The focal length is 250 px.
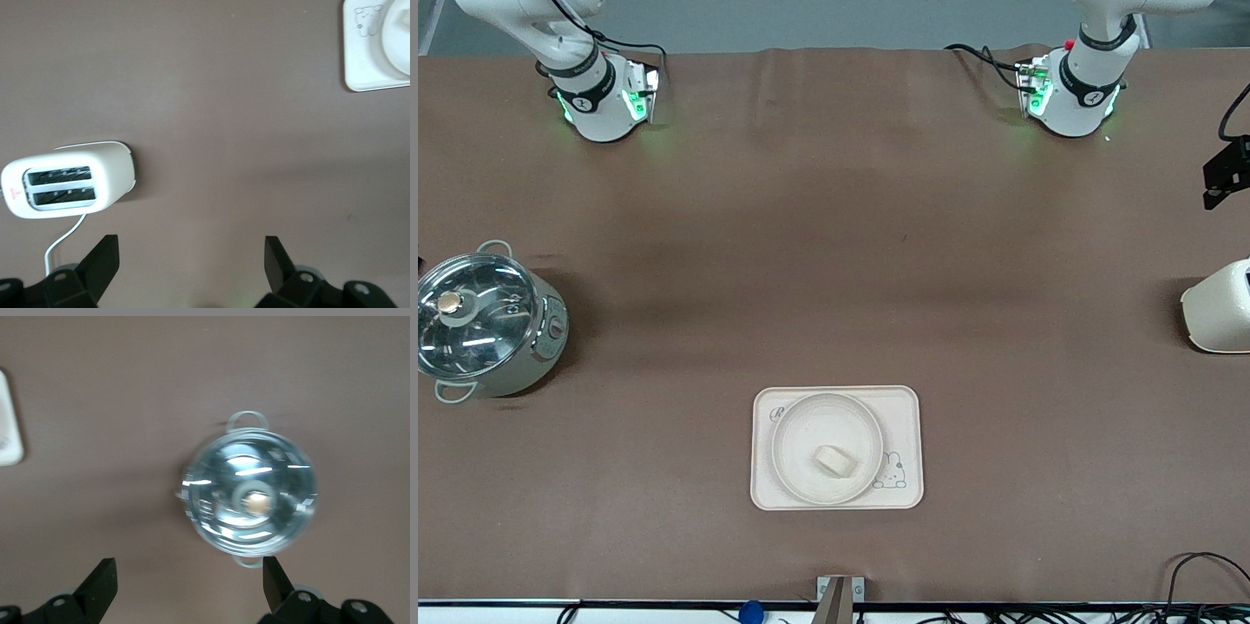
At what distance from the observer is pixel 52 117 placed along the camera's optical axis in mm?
625

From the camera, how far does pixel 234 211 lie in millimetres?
648

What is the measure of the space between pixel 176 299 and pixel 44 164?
0.50 metres

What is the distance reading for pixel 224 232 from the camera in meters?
0.66

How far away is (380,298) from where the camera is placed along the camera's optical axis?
0.09 meters

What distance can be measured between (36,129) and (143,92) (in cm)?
29.4

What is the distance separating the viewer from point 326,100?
594 millimetres

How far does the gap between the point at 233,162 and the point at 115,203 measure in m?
0.33

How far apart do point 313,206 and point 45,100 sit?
0.73 metres

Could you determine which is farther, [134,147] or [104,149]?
[134,147]

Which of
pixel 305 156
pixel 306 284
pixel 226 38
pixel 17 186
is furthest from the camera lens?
pixel 305 156

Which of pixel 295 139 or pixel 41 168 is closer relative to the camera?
pixel 41 168

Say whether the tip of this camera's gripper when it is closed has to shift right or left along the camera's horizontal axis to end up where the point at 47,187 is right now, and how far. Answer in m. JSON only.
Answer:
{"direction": "left", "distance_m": 0.315}

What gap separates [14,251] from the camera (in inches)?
27.14

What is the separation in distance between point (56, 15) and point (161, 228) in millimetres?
584

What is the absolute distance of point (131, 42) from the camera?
589 mm

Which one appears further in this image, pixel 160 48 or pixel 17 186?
pixel 160 48

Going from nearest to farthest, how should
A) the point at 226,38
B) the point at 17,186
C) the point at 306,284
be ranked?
the point at 306,284, the point at 17,186, the point at 226,38

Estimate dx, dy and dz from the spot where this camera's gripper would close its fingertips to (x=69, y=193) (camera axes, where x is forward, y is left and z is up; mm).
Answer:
(352, 278, -13)

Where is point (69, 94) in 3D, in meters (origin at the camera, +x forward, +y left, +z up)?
(0.614, 0.342, 0.156)

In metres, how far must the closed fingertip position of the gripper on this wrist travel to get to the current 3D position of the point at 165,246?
0.55

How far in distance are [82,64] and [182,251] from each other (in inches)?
21.25

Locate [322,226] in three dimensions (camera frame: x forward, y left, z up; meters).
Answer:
(0.646, -0.302, -0.183)

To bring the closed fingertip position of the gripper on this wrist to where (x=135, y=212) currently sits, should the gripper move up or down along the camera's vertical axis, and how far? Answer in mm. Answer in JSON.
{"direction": "down", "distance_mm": 84}

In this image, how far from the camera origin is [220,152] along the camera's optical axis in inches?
24.58

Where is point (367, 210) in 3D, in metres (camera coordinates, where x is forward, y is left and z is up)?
(0.634, -0.413, -0.137)

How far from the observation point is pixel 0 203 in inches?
26.28
